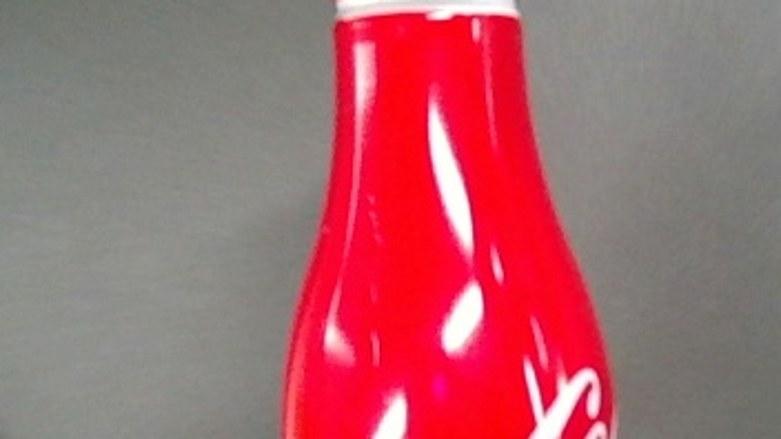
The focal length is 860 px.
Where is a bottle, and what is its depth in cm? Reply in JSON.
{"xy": [447, 393], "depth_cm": 11.1}
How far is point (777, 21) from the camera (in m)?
0.251
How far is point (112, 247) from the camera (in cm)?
25.0
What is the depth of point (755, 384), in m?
0.263
